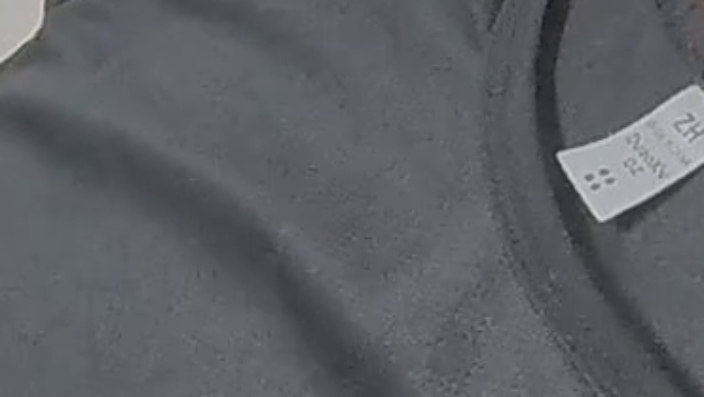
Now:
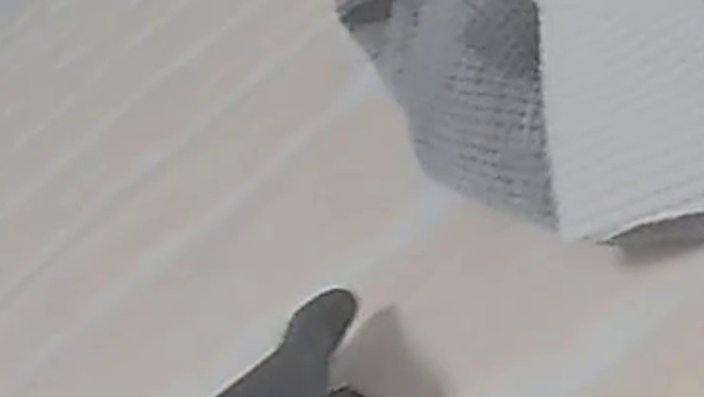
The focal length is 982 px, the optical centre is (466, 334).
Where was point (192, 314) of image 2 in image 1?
out of view
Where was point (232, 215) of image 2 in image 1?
out of view
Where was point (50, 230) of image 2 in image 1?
out of view
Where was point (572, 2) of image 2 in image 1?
out of view
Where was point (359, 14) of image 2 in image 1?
out of view
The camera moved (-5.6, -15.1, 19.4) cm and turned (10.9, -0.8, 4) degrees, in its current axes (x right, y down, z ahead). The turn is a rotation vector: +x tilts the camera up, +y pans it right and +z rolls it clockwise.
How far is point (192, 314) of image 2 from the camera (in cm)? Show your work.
Match in image 1: out of view, so can't triangulate
Depth by eye ≈ 27.3 cm
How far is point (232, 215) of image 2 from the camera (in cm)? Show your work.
Match in image 1: out of view, so can't triangulate
Depth by eye ≈ 29.7 cm
